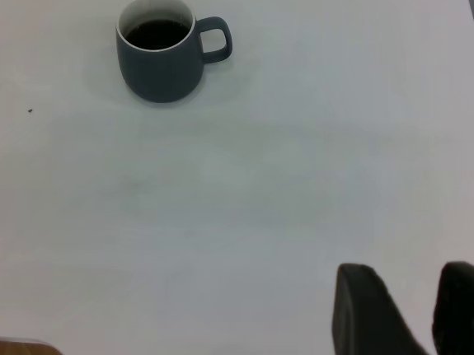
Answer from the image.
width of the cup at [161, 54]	4.3 inches
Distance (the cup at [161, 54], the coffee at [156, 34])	2.7 inches
